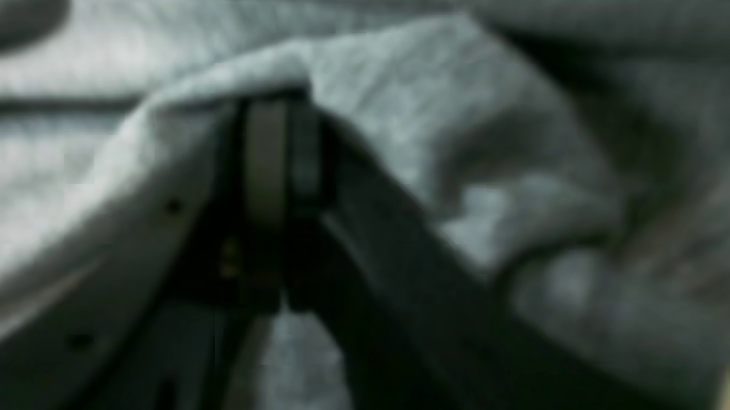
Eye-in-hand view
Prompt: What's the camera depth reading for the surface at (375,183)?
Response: approx. 8.9 centimeters

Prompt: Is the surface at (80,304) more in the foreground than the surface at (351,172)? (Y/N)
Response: Y

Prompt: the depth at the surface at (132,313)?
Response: approx. 6.0 centimeters

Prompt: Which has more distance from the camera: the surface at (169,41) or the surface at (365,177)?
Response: the surface at (169,41)

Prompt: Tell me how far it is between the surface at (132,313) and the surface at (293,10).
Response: approx. 7.7 centimeters

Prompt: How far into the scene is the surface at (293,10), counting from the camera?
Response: approx. 11.1 centimeters

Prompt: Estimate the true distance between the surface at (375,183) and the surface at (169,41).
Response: approx. 6.2 centimeters

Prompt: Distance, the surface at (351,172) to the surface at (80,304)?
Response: approx. 4.9 centimeters

